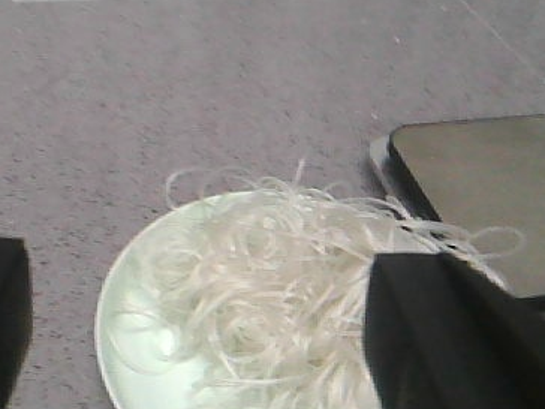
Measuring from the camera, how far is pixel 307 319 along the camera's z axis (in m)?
0.327

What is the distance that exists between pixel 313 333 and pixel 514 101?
336 mm

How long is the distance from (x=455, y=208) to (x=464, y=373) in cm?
34.8

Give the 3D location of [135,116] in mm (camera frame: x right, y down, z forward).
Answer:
(-96, -62, 509)

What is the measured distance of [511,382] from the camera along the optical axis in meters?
0.088

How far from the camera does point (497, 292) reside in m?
0.097

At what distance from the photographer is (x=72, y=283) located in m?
0.394

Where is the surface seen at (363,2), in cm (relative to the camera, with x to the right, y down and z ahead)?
(8.5, -18.8, 67.9)

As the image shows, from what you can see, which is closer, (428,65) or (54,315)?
(54,315)

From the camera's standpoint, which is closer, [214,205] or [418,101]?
[214,205]

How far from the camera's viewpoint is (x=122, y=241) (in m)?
0.421

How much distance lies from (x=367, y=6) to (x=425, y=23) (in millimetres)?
54

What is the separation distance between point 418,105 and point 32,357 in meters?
0.338

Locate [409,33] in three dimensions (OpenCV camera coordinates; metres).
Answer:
(0.119, -0.149, 0.643)

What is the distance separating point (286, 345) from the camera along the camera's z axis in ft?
1.063

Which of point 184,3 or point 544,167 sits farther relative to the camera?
point 184,3

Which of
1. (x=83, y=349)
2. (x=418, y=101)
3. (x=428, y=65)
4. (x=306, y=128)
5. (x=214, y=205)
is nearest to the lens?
(x=83, y=349)

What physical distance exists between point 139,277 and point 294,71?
25.7 cm

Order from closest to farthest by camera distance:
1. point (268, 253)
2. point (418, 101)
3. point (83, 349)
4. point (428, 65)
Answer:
point (268, 253), point (83, 349), point (418, 101), point (428, 65)

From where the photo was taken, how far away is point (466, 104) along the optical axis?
0.571 metres

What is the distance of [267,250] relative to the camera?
1.120 feet

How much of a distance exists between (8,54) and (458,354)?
52.2cm

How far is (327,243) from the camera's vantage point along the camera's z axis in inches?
13.31
